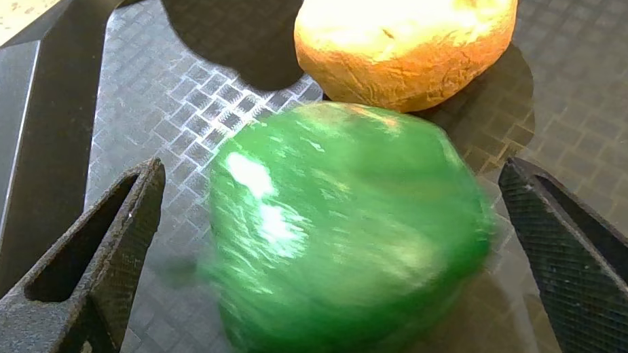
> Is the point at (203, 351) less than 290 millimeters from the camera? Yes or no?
Yes.
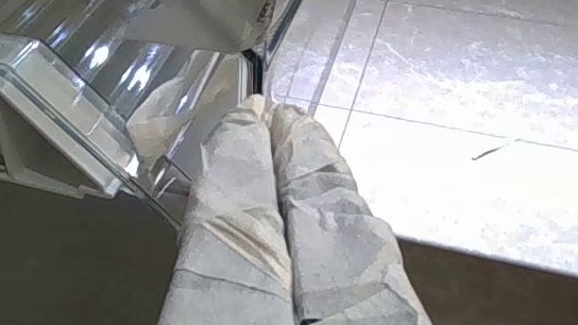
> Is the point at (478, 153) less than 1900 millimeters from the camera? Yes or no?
Yes.
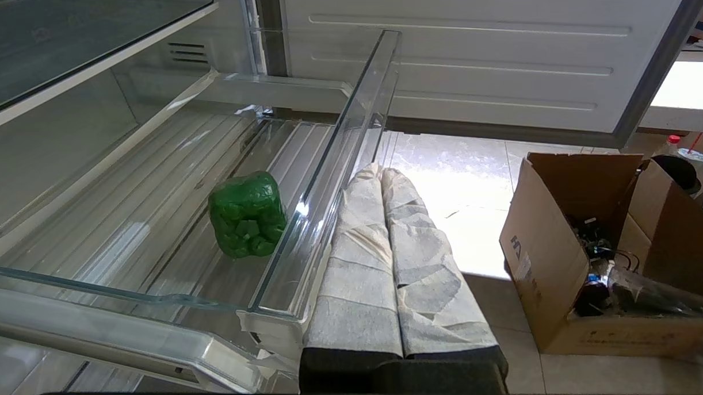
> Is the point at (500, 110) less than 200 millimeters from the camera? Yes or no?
No.
